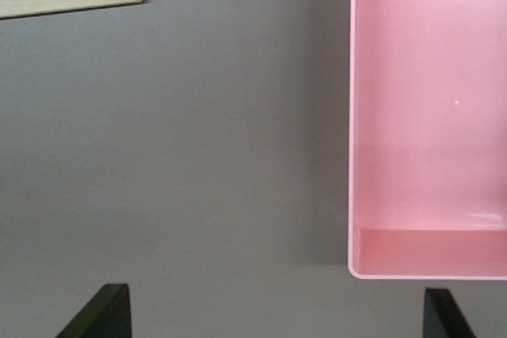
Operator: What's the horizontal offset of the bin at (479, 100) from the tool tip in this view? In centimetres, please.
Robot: right 19.8 centimetres
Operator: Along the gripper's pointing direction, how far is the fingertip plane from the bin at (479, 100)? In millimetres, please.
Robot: 396 millimetres
